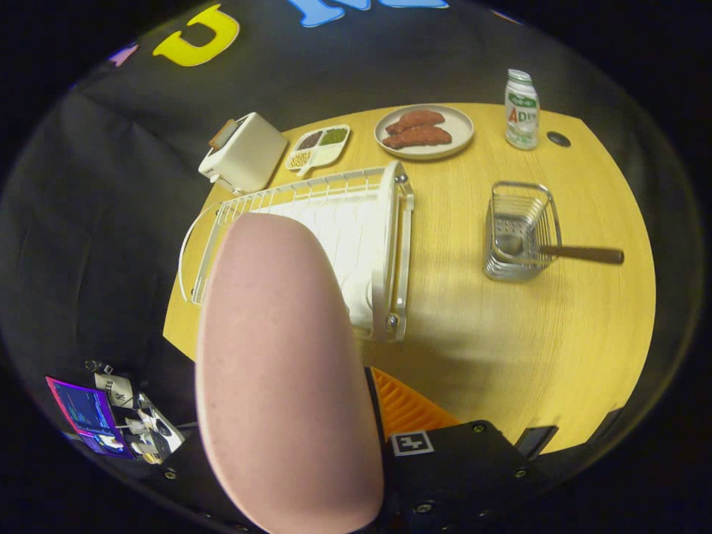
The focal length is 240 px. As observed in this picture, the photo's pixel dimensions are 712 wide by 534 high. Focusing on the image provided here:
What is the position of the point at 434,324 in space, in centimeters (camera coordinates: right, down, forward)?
(9.9, 8.2, 28.8)

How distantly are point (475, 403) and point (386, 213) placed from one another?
272 millimetres

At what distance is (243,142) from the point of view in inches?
18.09

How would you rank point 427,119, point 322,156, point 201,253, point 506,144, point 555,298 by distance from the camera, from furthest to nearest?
point 201,253, point 322,156, point 427,119, point 506,144, point 555,298

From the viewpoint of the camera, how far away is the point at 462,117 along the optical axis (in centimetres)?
36.5

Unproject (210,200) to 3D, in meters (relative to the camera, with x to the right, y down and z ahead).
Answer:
(-0.501, -0.270, 0.707)

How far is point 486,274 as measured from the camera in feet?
0.902

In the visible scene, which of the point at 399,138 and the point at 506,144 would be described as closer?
the point at 506,144

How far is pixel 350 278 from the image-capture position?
1.155 ft

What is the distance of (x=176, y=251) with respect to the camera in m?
0.870

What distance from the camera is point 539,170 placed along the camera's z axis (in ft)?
0.945

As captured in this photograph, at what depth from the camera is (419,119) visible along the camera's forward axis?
0.408m

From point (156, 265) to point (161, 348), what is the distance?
0.404 m

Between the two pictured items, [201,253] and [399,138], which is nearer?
[399,138]

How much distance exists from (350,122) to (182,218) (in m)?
0.845

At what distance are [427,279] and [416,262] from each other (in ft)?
0.111

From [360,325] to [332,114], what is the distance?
670 millimetres

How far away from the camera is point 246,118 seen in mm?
470

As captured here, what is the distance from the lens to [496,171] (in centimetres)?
32.2

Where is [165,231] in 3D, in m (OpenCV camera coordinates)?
(-0.817, -0.190, 0.806)

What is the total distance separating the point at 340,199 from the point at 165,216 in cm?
87.6

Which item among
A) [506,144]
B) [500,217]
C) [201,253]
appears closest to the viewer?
[500,217]

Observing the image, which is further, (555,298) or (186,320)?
(186,320)
